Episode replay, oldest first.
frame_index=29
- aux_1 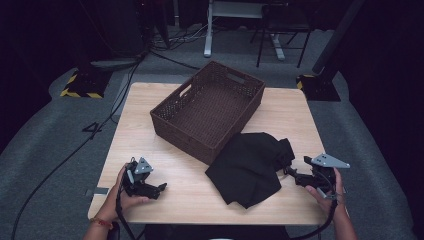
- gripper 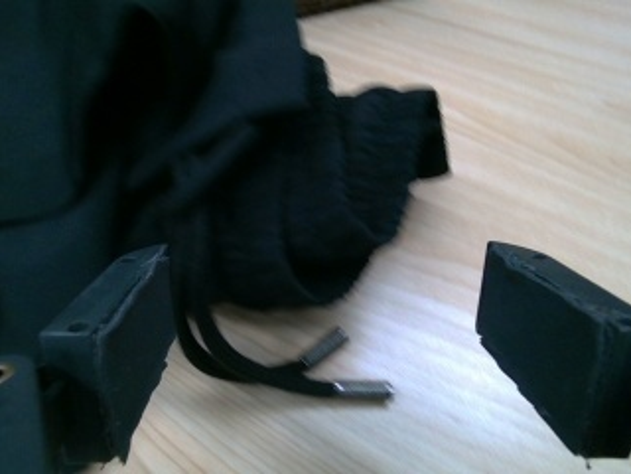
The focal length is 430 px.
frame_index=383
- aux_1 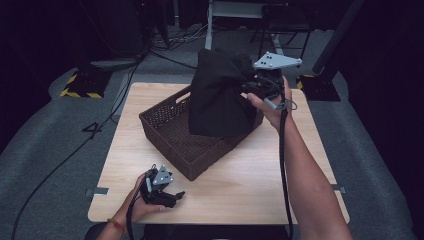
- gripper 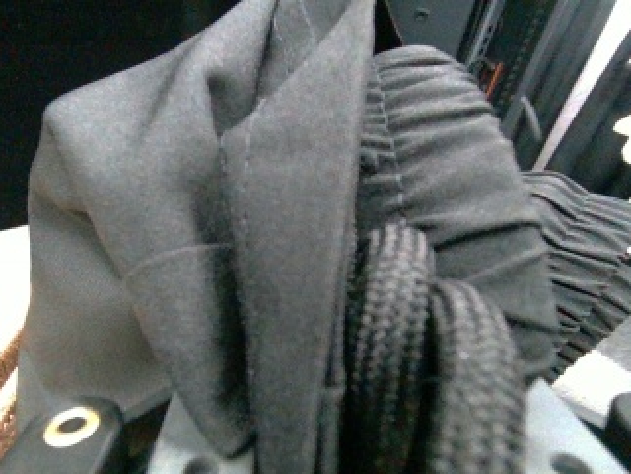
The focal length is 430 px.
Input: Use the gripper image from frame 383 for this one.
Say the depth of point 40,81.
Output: That's 74.8 cm.
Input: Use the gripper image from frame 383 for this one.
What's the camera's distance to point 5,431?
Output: 29.6 cm from the camera.
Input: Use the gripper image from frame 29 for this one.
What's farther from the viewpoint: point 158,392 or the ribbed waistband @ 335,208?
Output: The more distant is point 158,392.
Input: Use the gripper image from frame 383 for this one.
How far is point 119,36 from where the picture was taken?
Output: Roughly 80.7 cm.
